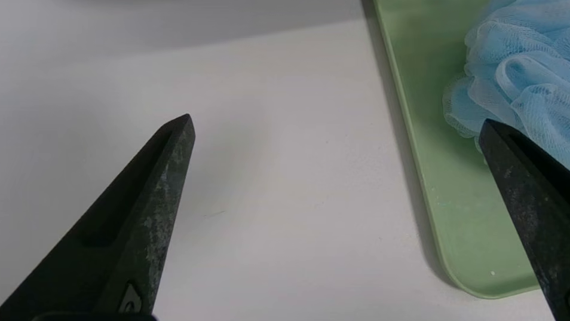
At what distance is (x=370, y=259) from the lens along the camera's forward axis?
10.80 inches

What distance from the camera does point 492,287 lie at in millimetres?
269

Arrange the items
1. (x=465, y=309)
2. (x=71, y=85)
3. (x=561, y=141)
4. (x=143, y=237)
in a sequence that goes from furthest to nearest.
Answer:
(x=71, y=85) > (x=465, y=309) > (x=561, y=141) > (x=143, y=237)

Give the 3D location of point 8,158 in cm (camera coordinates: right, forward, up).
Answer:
(-19.9, 28.7, 0.2)

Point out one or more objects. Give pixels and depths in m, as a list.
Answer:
- green tray (432, 121): 0.288 m

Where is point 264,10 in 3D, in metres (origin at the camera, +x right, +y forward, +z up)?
(-0.016, 0.303, 0.120)

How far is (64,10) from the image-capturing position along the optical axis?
0.997 feet

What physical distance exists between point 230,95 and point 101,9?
125 mm

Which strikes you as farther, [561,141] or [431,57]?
[431,57]

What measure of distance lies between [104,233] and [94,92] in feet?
0.81

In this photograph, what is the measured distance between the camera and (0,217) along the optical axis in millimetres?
280

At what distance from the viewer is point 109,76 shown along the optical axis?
29.5cm

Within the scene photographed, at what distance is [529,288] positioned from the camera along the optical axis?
0.864 feet

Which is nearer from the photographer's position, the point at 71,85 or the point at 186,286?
the point at 186,286

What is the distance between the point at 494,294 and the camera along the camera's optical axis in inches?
10.45

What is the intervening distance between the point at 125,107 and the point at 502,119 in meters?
0.26

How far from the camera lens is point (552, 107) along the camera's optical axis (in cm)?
20.2

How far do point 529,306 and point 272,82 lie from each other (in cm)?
24.8
